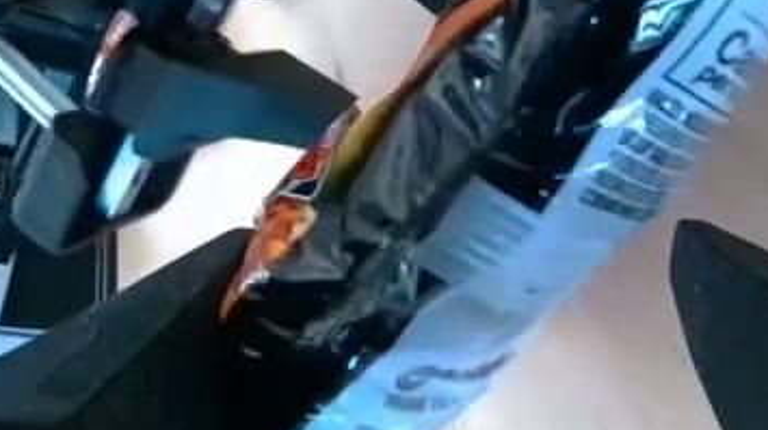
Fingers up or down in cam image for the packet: up
